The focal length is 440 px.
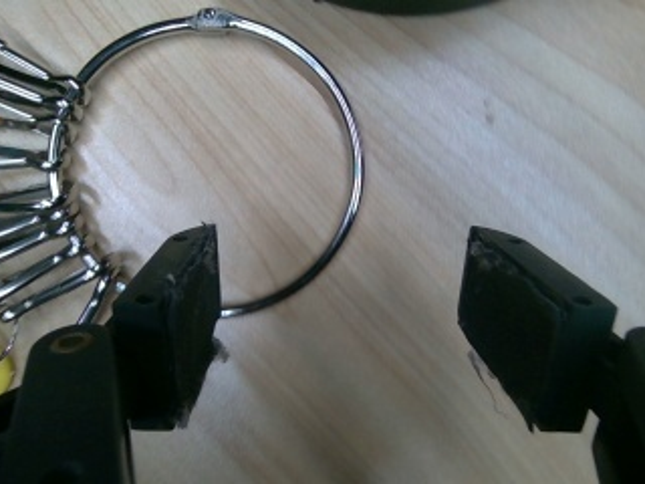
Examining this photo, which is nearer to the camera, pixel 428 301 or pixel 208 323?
pixel 208 323

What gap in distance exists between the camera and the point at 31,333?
130mm

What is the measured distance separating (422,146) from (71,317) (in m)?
0.117

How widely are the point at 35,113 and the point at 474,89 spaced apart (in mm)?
130

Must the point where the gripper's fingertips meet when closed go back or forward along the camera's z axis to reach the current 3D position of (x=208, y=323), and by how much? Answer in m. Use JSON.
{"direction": "back", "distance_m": 0.026}

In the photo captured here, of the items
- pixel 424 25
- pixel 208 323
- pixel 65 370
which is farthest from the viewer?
pixel 424 25

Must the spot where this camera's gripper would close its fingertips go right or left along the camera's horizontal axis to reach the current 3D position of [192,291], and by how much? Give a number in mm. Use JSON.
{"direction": "left", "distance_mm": 28}

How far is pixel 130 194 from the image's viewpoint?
5.08 inches

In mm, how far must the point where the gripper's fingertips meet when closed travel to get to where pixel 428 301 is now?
35

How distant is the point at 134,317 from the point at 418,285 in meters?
0.087

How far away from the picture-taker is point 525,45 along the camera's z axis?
12.8cm

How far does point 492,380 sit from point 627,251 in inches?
2.18

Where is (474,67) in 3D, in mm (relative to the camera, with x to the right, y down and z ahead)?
(44, -51, 128)

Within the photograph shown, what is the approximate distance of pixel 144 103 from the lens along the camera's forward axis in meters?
0.128

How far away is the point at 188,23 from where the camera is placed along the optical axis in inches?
4.97

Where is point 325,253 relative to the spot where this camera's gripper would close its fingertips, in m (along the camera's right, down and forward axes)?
(-0.004, -0.003, 0.018)

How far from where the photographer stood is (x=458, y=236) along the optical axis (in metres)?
0.132

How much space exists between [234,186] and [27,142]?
0.210 ft

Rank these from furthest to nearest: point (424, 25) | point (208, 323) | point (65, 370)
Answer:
point (424, 25), point (208, 323), point (65, 370)

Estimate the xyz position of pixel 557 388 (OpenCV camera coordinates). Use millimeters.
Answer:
(37, 23, 71)

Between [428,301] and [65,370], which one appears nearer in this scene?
[65,370]

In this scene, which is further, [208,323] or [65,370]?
[208,323]

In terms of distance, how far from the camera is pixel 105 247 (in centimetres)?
13.0

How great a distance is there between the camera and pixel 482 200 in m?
0.131

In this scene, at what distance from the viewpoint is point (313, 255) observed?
5.15 inches

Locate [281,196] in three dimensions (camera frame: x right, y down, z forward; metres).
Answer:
(-0.012, -0.013, 0.130)

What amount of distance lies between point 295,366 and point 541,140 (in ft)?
0.324
